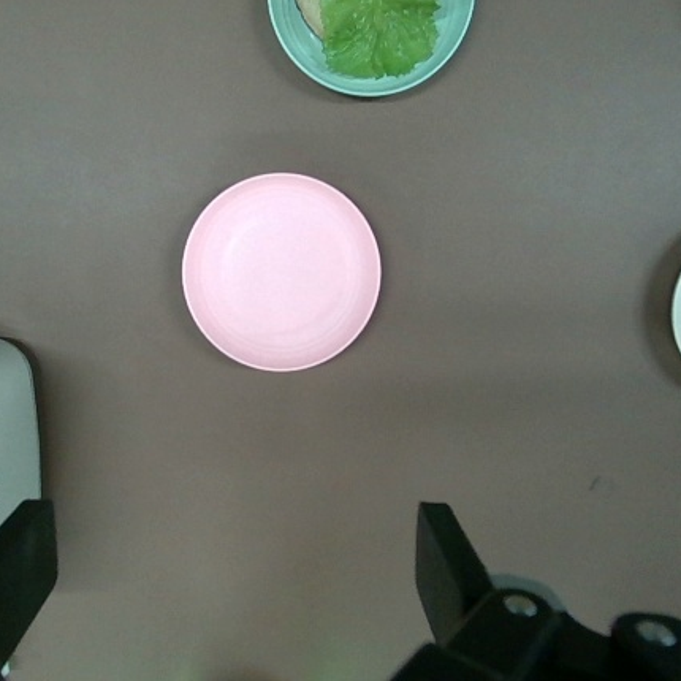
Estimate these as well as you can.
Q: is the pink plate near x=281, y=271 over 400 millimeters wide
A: no
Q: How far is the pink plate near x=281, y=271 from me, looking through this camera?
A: 636 millimeters
